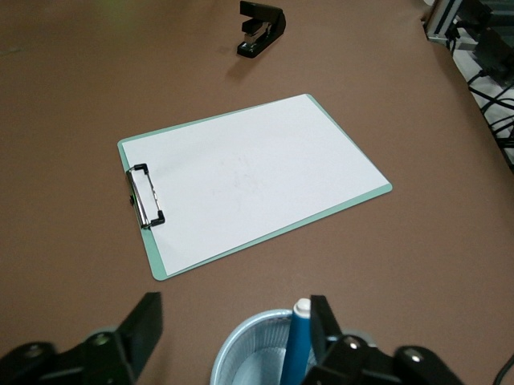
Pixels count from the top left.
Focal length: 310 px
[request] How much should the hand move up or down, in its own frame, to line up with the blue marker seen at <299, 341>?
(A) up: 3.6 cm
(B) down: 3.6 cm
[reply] B
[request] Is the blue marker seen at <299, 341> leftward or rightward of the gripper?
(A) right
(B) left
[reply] A
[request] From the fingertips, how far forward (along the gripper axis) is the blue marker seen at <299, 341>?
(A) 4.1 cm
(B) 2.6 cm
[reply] B
